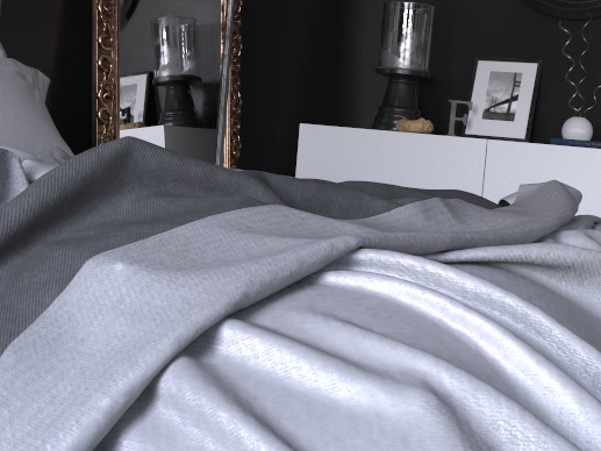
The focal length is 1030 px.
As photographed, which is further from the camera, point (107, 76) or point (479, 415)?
point (107, 76)

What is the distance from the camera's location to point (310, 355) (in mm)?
1079

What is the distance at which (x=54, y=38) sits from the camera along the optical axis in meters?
4.14

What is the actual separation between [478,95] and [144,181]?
11.9 feet

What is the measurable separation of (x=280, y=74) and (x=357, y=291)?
4.39 metres

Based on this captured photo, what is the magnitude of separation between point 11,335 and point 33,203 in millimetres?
223

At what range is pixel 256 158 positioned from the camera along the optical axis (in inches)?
215

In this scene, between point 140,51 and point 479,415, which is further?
point 140,51

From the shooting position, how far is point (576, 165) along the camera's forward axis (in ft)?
13.4

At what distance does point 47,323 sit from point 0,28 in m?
2.98

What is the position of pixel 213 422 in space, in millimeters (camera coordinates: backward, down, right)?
(-1005, 189, -83)

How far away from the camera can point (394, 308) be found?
1.22m

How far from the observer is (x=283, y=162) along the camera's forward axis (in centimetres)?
558

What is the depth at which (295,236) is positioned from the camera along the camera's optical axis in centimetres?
140

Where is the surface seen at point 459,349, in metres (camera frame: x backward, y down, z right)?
(-1.17, 0.14, 0.18)

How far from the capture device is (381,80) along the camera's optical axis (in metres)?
5.26

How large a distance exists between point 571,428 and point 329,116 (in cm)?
437

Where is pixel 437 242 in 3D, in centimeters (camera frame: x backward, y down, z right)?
(-152, 3, 20)

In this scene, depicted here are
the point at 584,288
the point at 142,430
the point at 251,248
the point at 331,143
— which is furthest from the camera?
the point at 331,143

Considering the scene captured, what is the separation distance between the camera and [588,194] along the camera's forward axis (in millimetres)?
4070

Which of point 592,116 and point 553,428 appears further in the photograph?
point 592,116

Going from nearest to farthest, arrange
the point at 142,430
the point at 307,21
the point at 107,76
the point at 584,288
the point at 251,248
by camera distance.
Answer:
the point at 142,430 < the point at 251,248 < the point at 584,288 < the point at 107,76 < the point at 307,21

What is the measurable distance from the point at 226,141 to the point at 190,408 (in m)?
3.94
